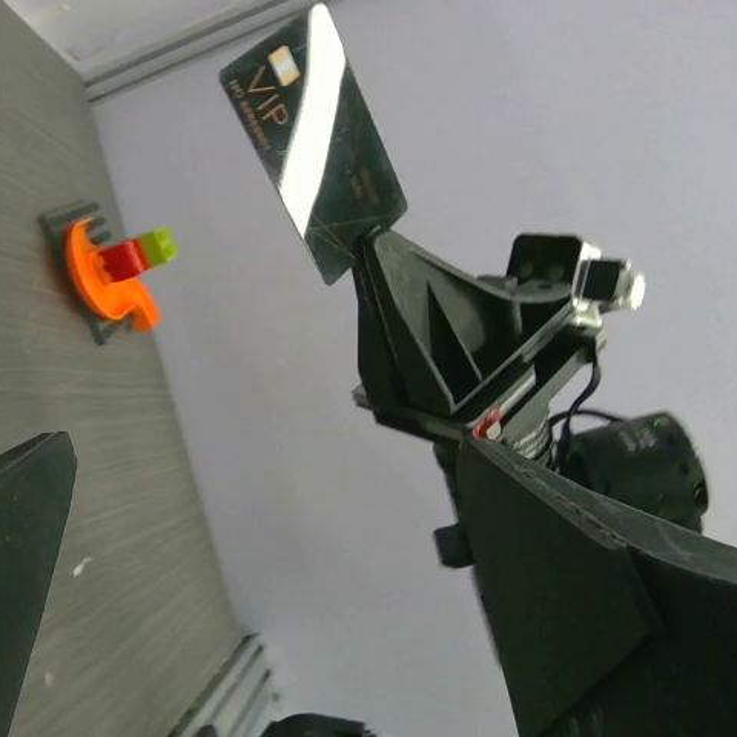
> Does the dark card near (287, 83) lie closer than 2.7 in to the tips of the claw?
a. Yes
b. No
b
